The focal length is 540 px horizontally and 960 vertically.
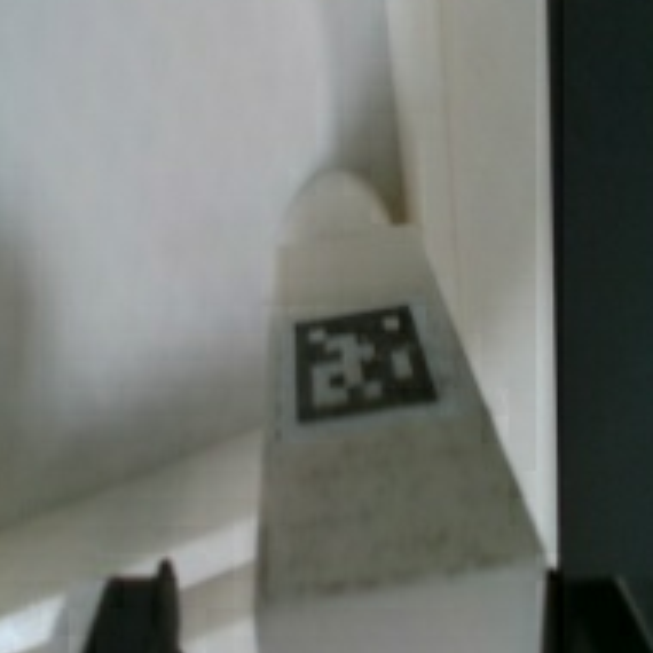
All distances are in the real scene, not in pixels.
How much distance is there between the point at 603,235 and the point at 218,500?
109 millimetres

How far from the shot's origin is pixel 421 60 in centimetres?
10.6

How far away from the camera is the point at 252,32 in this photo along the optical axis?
4.94 inches

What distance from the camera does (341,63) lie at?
12.9 cm

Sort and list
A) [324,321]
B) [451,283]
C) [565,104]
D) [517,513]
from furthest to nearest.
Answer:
[565,104] → [451,283] → [324,321] → [517,513]

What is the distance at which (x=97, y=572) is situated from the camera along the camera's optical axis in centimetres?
12.9

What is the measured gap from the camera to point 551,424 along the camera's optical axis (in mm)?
127

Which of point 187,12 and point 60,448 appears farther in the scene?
point 60,448

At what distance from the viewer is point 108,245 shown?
13.4cm

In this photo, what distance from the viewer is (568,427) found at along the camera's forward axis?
160mm

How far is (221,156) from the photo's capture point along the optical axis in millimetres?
131

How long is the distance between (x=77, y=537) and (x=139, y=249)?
0.147 feet

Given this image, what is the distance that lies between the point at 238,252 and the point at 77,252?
3.9cm

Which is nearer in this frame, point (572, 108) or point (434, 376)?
point (434, 376)

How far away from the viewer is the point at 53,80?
124 millimetres

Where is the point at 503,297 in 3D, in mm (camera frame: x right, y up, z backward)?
(39, 4, -119)

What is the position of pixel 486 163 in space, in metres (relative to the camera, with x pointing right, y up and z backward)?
(0.033, 0.019, -0.112)

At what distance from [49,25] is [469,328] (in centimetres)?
10.1

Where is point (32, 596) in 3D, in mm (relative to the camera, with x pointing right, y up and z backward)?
(-70, -36, -130)

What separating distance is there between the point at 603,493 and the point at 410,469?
124 mm

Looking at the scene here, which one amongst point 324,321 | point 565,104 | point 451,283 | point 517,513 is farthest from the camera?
point 565,104

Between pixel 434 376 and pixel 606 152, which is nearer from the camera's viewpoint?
pixel 434 376

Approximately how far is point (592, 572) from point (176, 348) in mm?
133
